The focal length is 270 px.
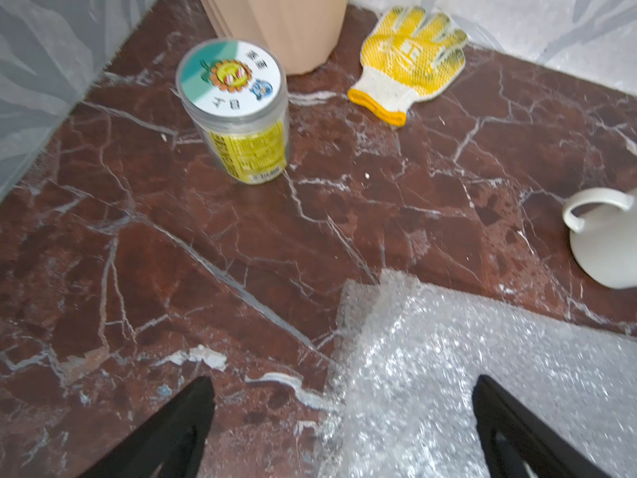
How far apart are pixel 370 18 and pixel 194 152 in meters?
0.309

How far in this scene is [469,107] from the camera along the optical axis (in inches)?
13.27

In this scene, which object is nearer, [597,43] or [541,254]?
[541,254]

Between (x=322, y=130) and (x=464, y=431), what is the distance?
1.016 ft

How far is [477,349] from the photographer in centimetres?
23.8

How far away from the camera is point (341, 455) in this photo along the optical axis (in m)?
0.209

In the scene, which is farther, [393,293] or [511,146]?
[511,146]

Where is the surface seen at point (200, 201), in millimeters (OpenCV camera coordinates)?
(-115, -34, 275)

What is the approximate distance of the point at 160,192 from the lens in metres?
0.275

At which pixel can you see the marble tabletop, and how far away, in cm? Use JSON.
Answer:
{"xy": [126, 269], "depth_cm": 25.0}

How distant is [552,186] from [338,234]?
275 mm

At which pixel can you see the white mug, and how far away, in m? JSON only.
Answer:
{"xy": [630, 257], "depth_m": 0.222}

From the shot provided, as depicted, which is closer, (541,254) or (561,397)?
(561,397)

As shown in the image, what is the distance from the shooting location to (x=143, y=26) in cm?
34.6

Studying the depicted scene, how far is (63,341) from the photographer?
22.9 centimetres

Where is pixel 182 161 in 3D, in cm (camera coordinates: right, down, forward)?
(-13.8, -7.5, 28.8)

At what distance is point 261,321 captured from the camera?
9.45 inches

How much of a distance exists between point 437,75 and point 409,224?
0.203 m

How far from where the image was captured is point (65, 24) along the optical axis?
13.08 inches
